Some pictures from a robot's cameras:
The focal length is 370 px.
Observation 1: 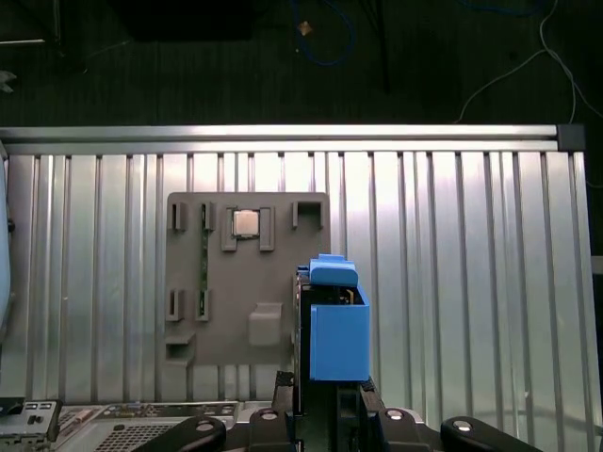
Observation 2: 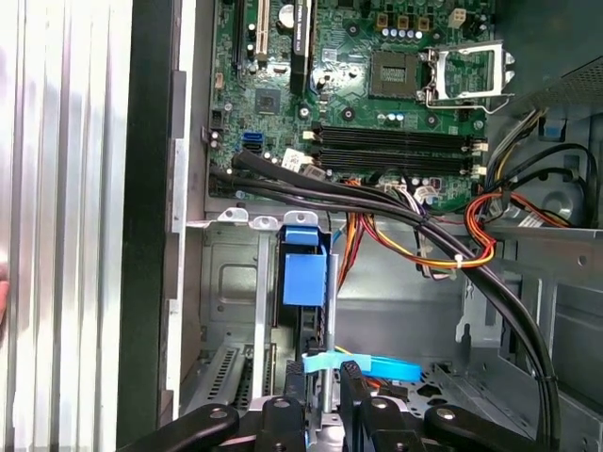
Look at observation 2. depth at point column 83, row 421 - 34 cm
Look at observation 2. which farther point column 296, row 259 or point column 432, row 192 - point column 432, row 192
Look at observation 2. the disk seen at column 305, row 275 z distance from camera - 19 cm
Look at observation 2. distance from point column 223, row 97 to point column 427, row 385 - 30 cm
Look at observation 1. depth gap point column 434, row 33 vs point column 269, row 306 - 91 cm
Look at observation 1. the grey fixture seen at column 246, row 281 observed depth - 47 cm
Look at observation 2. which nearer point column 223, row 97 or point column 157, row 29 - point column 157, row 29
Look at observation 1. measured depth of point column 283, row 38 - 133 cm
